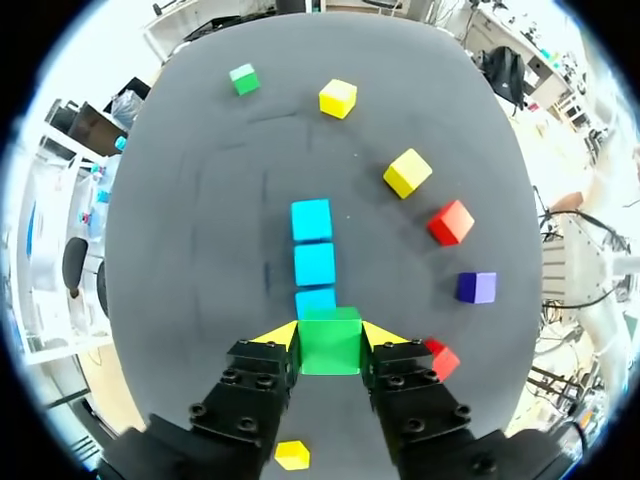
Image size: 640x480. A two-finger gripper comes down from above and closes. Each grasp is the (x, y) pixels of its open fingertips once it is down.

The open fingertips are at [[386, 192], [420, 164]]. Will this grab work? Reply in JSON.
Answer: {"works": true}

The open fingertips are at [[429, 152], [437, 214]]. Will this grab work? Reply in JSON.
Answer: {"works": false, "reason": "slips"}

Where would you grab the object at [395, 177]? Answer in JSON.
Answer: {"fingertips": [[387, 157], [421, 198]]}

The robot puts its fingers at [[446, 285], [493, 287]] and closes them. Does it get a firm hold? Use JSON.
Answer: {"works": true}

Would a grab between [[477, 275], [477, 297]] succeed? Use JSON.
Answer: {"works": false, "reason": "too_narrow"}

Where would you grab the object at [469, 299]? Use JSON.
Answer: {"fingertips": [[456, 257], [483, 313]]}

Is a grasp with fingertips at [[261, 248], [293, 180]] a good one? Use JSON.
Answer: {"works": false, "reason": "misses"}

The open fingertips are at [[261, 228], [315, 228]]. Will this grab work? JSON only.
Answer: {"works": false, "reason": "finger_hits_object"}

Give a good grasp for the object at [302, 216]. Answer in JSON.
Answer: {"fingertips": [[284, 227], [342, 223]]}

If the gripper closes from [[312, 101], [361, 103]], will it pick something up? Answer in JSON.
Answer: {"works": true}

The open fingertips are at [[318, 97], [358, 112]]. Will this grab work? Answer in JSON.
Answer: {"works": true}

